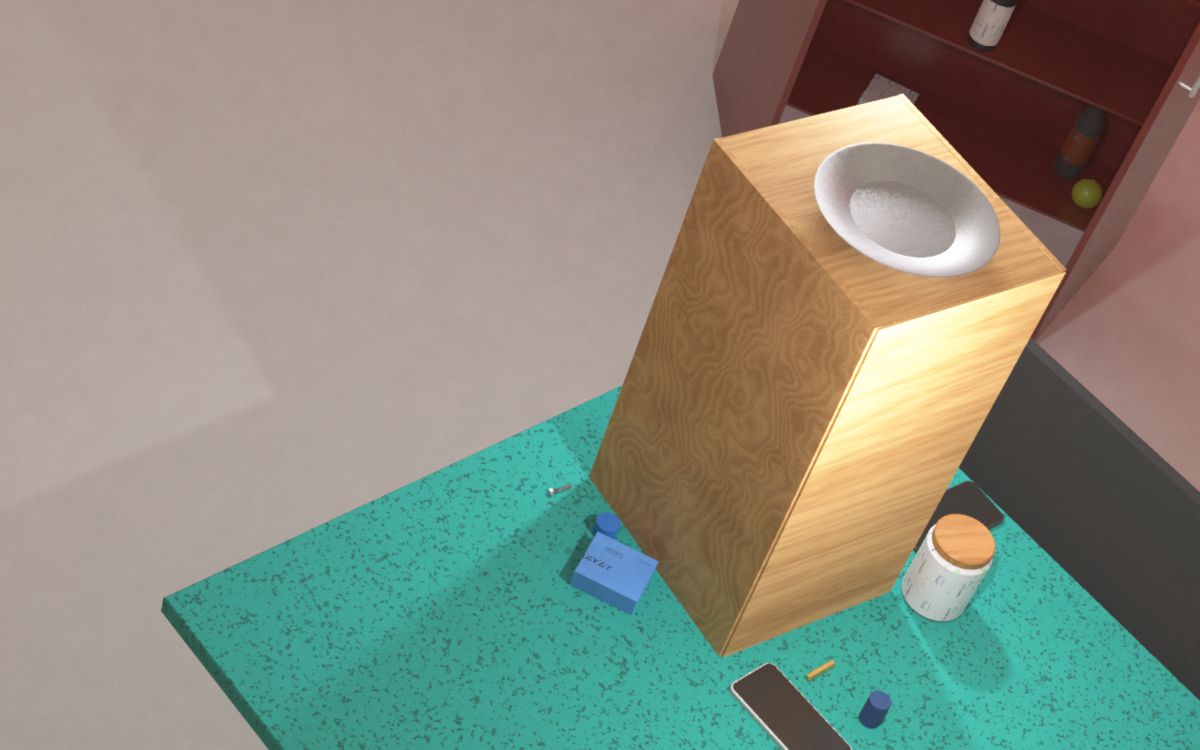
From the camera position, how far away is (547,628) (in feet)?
8.702

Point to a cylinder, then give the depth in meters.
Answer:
(607, 525), 2.758 meters

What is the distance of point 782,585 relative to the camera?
8.616ft

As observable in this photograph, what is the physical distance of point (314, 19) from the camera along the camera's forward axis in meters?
4.386

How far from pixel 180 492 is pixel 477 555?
36.77 inches

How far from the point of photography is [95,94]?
407.4 centimetres

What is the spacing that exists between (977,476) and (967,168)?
30.94 inches

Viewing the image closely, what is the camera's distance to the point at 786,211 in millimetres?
2377

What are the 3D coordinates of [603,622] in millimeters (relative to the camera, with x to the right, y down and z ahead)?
(4, 303, 2681)

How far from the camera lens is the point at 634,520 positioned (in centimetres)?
277.3

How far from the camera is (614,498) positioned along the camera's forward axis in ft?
9.183

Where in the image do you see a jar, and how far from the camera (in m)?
(949,567), 2.741 m

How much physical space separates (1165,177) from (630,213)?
1278mm

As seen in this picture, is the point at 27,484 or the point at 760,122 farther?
the point at 760,122

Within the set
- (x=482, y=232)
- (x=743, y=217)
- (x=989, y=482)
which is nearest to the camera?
(x=743, y=217)

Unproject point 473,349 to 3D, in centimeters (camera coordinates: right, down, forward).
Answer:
(-22.3, -4.5, 386.0)

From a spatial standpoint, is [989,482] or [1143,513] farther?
[989,482]

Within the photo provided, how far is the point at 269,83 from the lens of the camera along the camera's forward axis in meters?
4.216

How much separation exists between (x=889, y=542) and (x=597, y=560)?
36.2 centimetres
